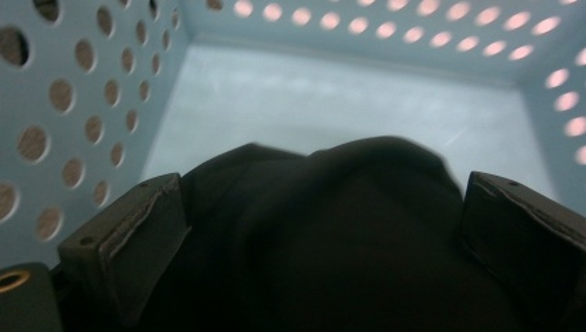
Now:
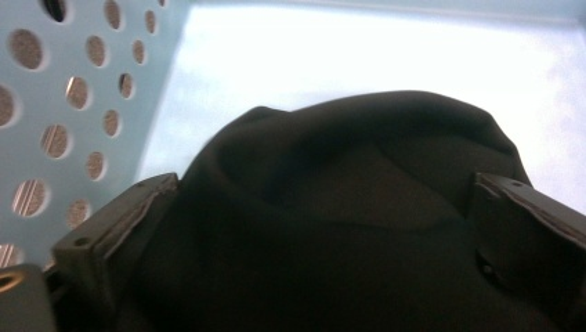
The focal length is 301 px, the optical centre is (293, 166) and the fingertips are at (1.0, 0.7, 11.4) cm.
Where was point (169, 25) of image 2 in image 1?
[170, 65]
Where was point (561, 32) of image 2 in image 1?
[503, 91]
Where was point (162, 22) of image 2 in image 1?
[164, 64]
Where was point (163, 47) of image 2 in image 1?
[165, 83]
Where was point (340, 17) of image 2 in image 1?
[323, 64]
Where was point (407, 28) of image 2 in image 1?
[379, 79]
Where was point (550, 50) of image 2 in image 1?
[495, 105]
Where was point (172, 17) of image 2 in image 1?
[173, 58]
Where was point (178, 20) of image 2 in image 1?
[179, 59]
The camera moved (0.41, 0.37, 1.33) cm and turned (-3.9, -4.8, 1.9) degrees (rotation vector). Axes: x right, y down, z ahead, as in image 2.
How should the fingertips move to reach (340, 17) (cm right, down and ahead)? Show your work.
Match in image 1: (323, 64)
Lens distortion: small
Without the rotation = (323, 64) rotated by (3.9, 4.8, -1.9) degrees = (346, 38)
Parallax in y = 38 - 17 = 21 px
Pixels from centre = 38 - 166 = -128 px
Depth = (focal length * move down - pixels from centre * move ahead) / parallax = (301 * 0.37 - (-128) * 1.33) / 21 = (111.37 - (-170.24)) / 21 = 281.61 / 21 = 13.4 cm
Right of the camera = (x - centre x) * depth / focal length = (340 - 293) * 13.4 / 301 = 2.1 cm
Down from the camera = (y - centre y) * depth / focal length = (17 - 166) * 13.4 / 301 = -6.6 cm
From the fingertips = (right, down, depth) - fingertips = (2.1, -6.6, 13.4) - (1.0, 0.7, 11.4) = (1.1, -7.3, 2.0) cm
Would the fingertips close on that exact spot? no
